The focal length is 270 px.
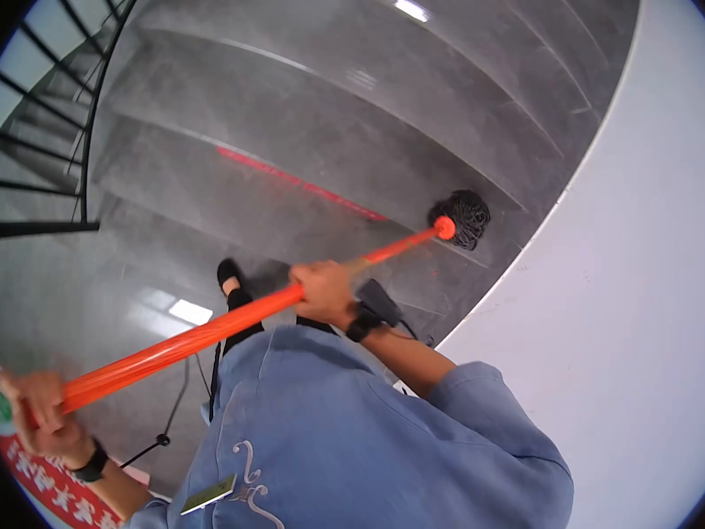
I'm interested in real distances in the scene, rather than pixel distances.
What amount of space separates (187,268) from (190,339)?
0.93m

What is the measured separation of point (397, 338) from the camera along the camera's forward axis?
1.191 ft

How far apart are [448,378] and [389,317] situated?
0.11 meters

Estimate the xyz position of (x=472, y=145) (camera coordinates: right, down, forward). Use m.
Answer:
(0.422, -0.419, 0.824)

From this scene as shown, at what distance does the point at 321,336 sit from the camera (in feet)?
1.72

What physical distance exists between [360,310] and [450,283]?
0.93m

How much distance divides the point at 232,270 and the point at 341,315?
0.79m

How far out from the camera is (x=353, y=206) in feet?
3.00

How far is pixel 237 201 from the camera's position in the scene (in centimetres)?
84.7

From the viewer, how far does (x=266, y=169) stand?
2.701ft

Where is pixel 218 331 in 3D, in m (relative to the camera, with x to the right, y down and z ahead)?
(-0.144, 0.072, 0.258)

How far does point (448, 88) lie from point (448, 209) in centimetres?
44.5

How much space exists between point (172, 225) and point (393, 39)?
39.89 inches

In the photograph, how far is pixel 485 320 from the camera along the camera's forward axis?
997mm

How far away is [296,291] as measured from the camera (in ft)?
1.17

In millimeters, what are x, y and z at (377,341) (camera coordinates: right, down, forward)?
(34, 108, 367)

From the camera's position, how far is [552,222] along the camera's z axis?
0.81 meters

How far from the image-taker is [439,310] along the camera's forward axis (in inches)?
46.22
